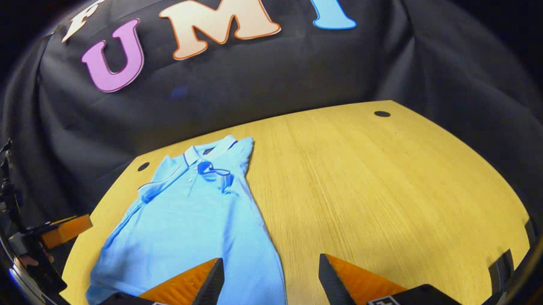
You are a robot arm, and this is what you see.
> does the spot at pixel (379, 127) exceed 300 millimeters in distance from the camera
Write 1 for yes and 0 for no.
1
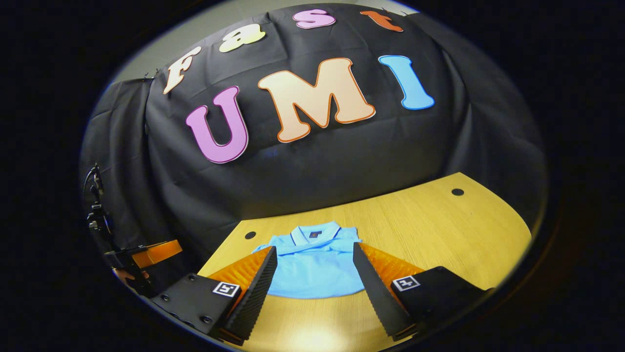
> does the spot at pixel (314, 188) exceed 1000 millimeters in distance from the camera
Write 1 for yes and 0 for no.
0
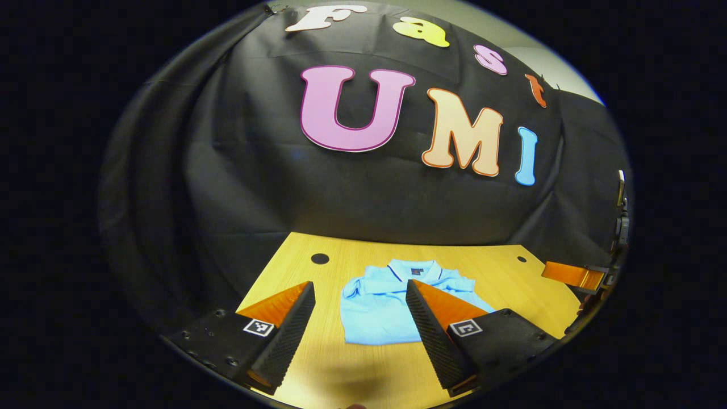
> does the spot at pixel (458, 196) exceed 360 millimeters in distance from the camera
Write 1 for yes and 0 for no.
1
